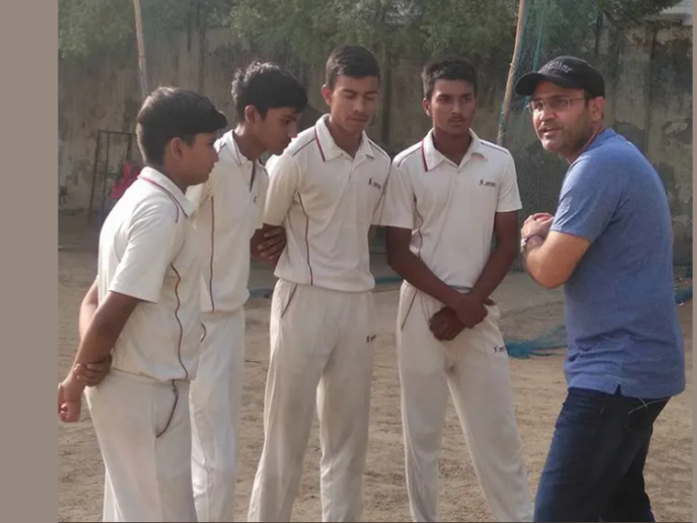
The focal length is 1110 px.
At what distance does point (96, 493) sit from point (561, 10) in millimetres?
5002

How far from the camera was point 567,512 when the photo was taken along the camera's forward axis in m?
3.34

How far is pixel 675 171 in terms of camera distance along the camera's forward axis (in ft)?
34.4

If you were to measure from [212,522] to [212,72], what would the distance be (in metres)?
8.35

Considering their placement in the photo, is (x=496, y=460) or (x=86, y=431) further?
(x=86, y=431)

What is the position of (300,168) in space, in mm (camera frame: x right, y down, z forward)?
(-174, -340, 4060)

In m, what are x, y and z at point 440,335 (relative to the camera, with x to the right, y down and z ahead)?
(0.34, 0.28, 4.15)

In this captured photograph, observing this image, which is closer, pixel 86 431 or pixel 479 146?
pixel 479 146

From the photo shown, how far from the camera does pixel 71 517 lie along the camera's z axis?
471 cm

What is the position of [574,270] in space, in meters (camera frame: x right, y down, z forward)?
(0.70, 0.03, 3.43)

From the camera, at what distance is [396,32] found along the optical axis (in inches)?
348

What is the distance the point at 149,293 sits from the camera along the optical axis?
3.00 metres

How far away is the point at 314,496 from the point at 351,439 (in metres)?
1.04

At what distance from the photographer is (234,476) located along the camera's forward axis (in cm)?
379

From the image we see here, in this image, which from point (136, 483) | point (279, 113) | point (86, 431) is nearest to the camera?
point (136, 483)

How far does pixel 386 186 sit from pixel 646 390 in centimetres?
138

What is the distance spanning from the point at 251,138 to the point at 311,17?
5.34 metres

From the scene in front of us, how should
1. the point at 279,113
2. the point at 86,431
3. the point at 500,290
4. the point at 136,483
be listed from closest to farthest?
1. the point at 136,483
2. the point at 279,113
3. the point at 86,431
4. the point at 500,290

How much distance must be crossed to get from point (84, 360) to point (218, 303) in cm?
85

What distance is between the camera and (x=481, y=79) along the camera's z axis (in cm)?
976

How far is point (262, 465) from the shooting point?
4095mm

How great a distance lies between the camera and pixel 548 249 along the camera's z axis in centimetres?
335

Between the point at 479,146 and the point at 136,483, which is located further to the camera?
the point at 479,146
